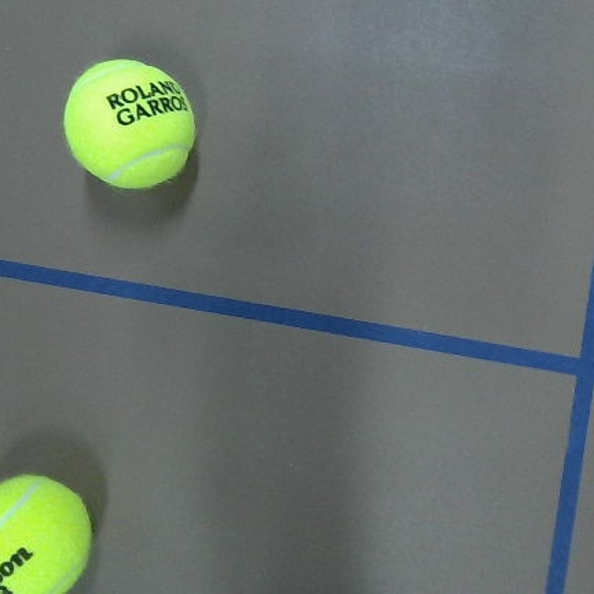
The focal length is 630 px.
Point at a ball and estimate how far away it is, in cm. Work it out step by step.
Pixel: (129, 123)
Edges: (66, 104), (191, 145)
Size in the image = sqrt((191 - 66)^2 + (145 - 104)^2) = 132 px
Actual size ≈ 6.6 cm
Depth = focal length * actual size / size in the image = 630 * 6.6 / 132 = 31.5 cm
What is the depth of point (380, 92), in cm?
37.6
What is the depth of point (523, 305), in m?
0.364
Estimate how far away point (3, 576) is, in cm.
31.1
